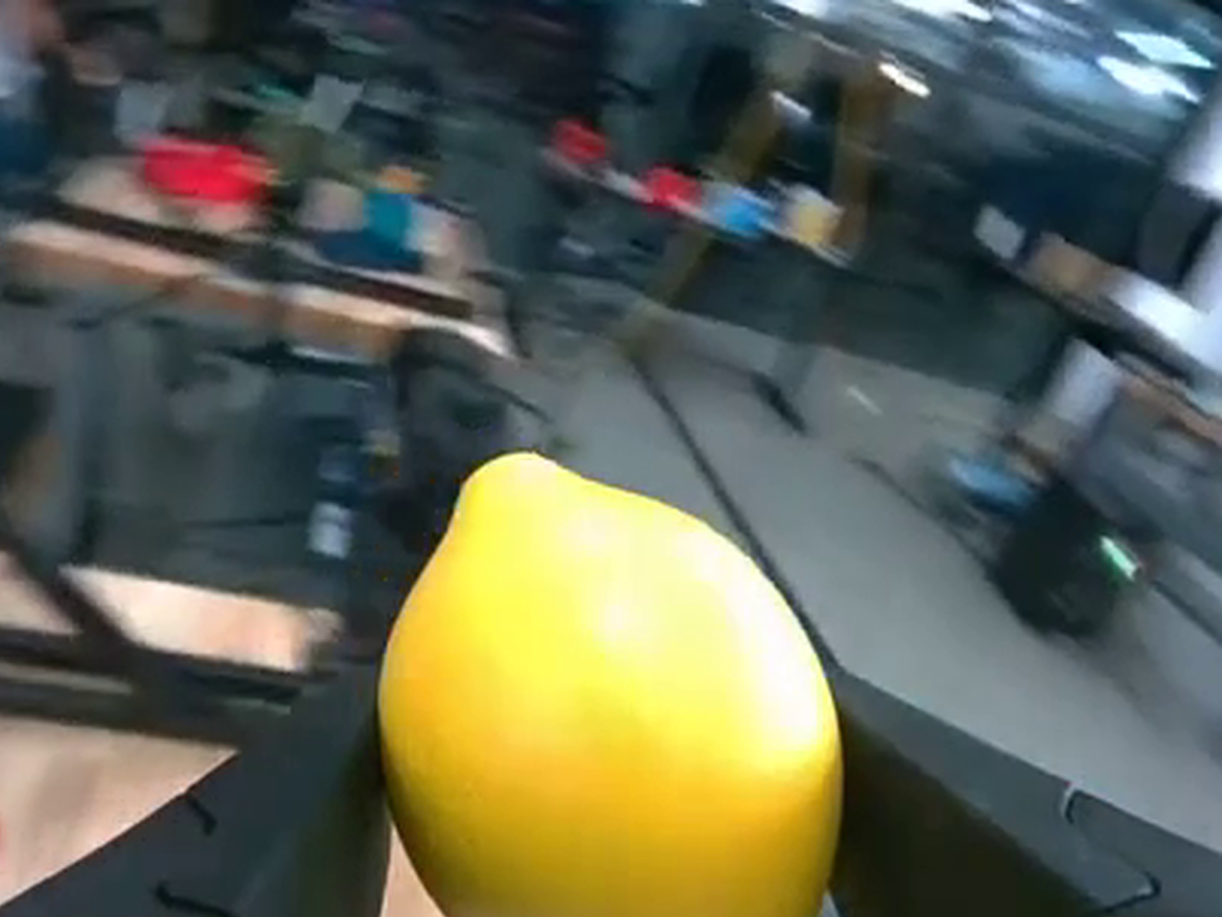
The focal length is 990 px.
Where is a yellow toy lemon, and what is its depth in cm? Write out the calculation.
Location: (603, 685)
Endpoints: (382, 722), (837, 823)
Span in pixels = √((837 − 382)² + (823 − 722)²) = 466 px
Actual span ≈ 4.2 cm
Distance from the camera = focal length × actual span / span in pixels = 990 × 4.2 / 466 = 8.9 cm
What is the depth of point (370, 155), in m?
2.161
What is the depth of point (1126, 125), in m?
4.234
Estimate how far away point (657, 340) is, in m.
4.847
